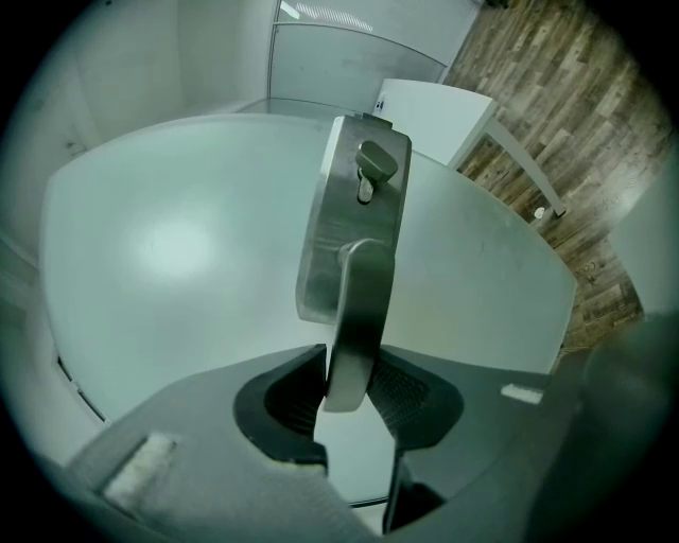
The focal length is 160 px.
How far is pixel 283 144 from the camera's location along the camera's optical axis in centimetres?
88.0

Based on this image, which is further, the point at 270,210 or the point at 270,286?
the point at 270,210

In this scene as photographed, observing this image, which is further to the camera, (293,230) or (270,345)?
(293,230)

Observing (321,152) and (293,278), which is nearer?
(293,278)

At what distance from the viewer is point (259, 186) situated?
649 mm

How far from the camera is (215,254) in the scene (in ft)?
1.507

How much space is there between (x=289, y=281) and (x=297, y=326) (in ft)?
0.463

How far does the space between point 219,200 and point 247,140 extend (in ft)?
2.216

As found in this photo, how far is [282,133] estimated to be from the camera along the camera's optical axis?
972 mm

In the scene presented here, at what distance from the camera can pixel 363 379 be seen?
95 mm

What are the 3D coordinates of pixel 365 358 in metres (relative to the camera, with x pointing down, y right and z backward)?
(0.059, 0.016, -0.095)

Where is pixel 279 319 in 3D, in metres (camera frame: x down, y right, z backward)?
(0.146, -0.176, -0.428)

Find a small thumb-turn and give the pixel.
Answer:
[375, 163]

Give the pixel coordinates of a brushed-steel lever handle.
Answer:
[359,301]

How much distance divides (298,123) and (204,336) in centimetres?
168.5

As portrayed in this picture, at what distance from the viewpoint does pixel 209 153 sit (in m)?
0.701

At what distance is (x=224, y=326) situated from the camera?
14.76 inches

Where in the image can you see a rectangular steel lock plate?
[355, 211]

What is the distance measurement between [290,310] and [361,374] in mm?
392

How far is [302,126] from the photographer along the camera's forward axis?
1.096m
